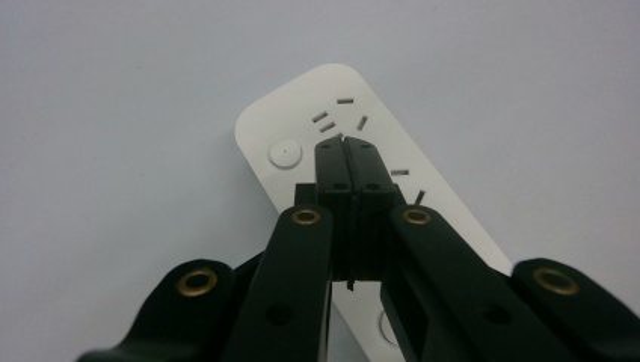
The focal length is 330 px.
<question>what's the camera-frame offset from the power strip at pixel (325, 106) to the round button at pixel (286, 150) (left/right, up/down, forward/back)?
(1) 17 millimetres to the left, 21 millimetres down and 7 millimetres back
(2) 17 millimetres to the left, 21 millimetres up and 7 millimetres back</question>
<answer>1</answer>
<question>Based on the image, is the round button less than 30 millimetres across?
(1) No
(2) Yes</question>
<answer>2</answer>
